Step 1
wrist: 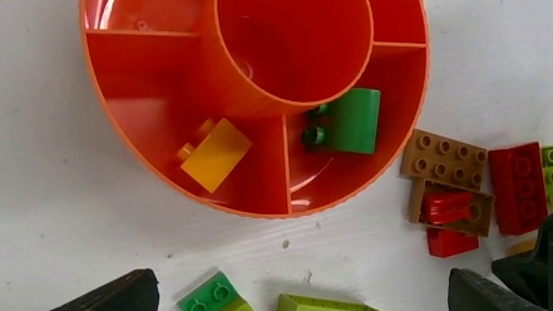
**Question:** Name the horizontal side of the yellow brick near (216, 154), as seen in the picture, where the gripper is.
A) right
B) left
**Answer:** A) right

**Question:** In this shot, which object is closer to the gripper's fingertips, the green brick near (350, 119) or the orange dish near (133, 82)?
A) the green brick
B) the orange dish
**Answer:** A) the green brick

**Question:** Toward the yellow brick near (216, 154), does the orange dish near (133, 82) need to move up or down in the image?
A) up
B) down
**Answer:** B) down

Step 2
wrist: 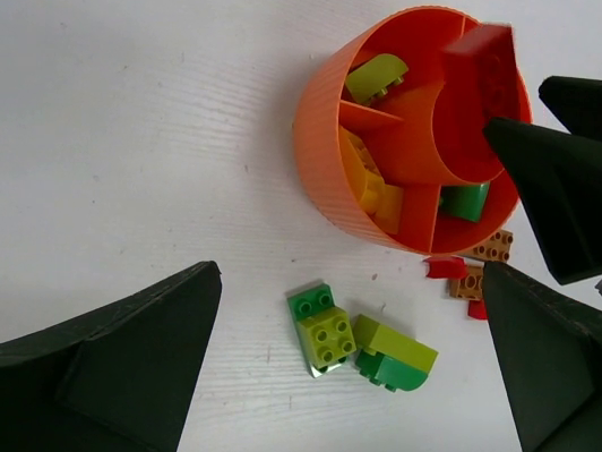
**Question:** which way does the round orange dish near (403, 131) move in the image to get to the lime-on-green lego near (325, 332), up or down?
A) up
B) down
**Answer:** B) down

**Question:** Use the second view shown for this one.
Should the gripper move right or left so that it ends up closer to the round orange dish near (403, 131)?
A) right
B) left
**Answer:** A) right

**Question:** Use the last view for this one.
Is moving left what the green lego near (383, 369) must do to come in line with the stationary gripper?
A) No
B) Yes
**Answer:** B) Yes

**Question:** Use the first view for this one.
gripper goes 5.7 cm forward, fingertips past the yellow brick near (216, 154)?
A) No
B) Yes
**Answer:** A) No

